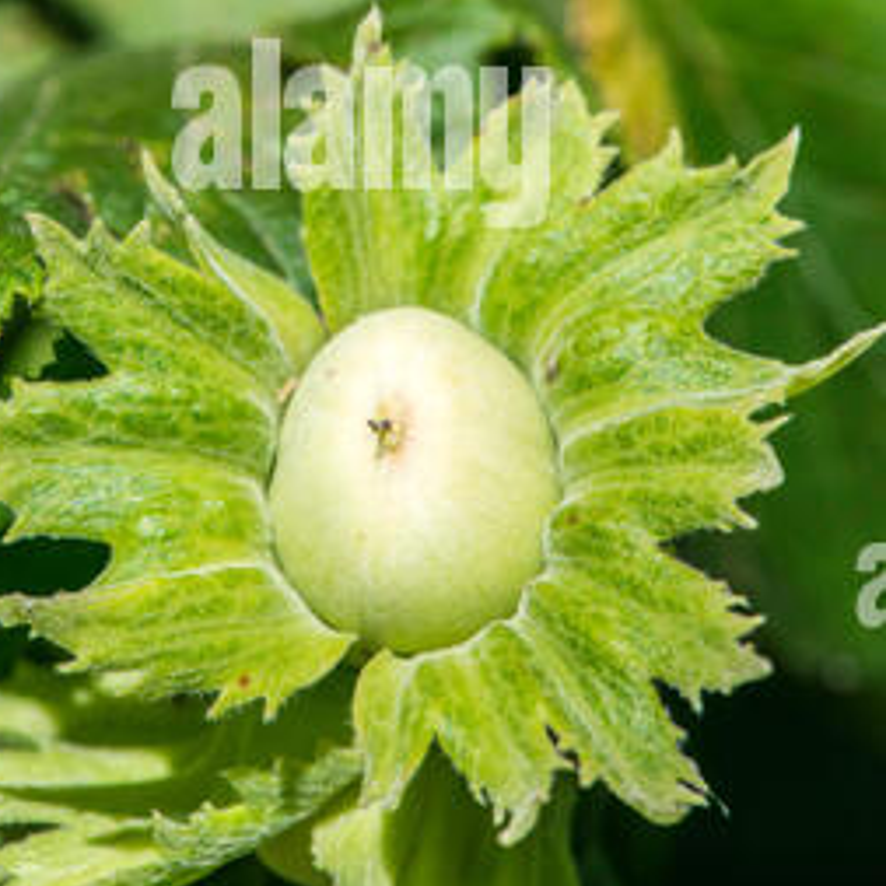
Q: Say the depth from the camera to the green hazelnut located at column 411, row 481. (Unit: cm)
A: 16.6
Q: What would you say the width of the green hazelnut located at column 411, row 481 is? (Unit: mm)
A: 15
